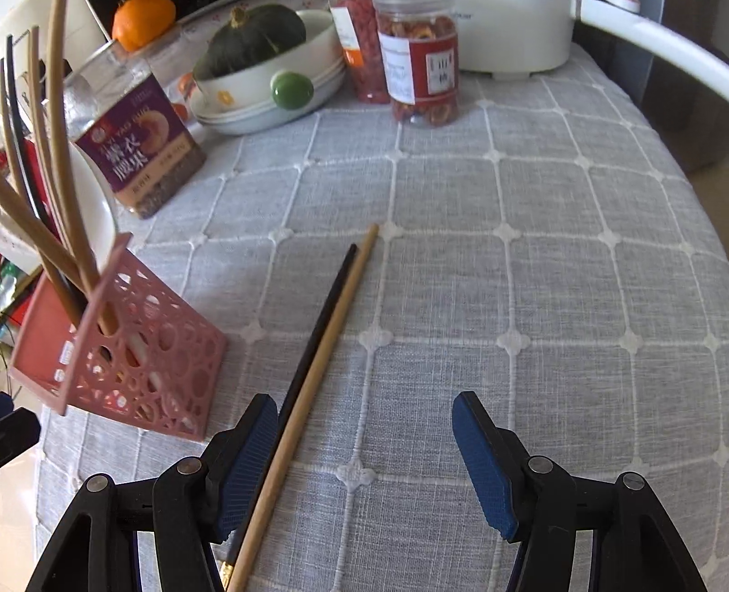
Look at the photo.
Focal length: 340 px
* **point 384,287 camera distance:** 19 cm.
* **point 361,500 depth from viewpoint:** 14 cm.
* **camera-to-point 220,117 distance:** 26 cm.
* **further back: point 118,167 or point 152,174:** Point 152,174.
* **point 139,173 distance from viewpoint:** 24 cm.
* **point 290,546 observed depth:** 14 cm.
* **d(point 384,287, point 118,167):** 25 cm.
* **point 220,117 distance from point 290,546:** 33 cm.
